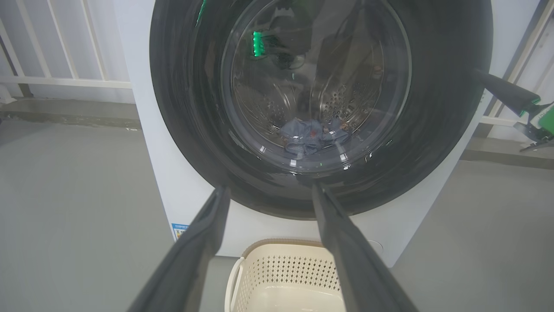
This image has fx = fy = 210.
The door at [270, 190] vs the basket at [281, 268], which is nearer the lens?

The door.

Could you figure out which of the white railing at [65, 80] and the surface at [209, 11] is farther away?

The white railing at [65, 80].

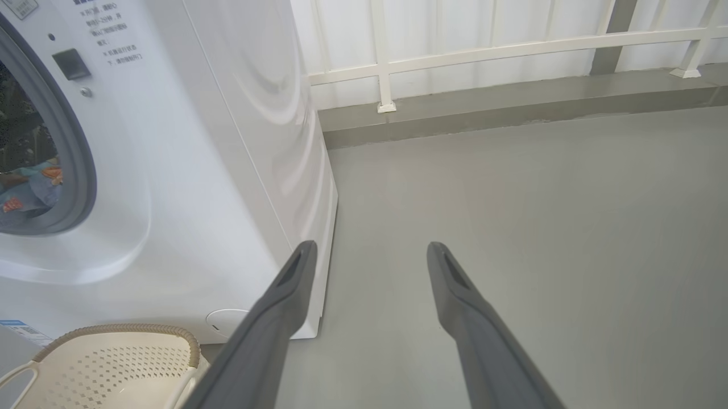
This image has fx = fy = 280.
The low kerb at [512, 114] vs the basket at [114, 364], which is nearer the lens?

The basket.

Could you figure out which of the white railing at [483, 51] and the washing machine at [199, 171] is farther away?

The white railing.

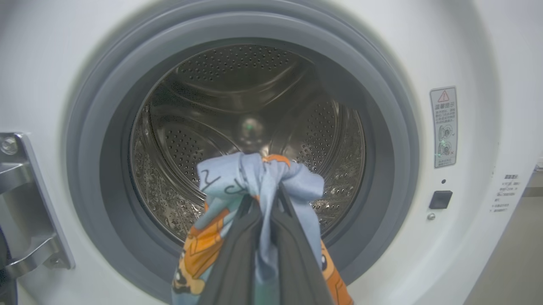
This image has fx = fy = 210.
The washing machine at [466, 51] vs the steel drum at [238, 98], which is nearer the lens?

The washing machine.

Could you figure out which of the surface at [264, 101] and the surface at [451, 128] is farther away?

The surface at [264, 101].

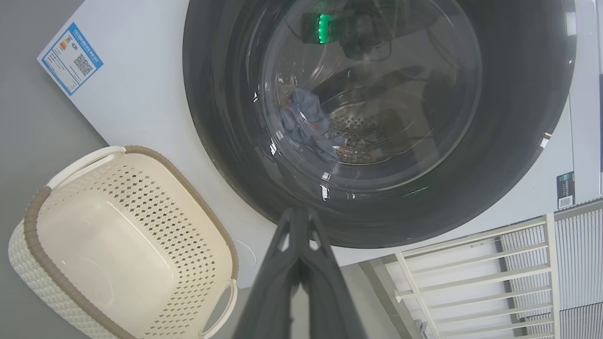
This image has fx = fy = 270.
The surface at [369, 308] vs the steel drum at [361, 135], which is nearer the lens?

The steel drum at [361, 135].

Could you figure out which of the surface at [480, 298] and the surface at [174, 337] is farther away?

The surface at [480, 298].

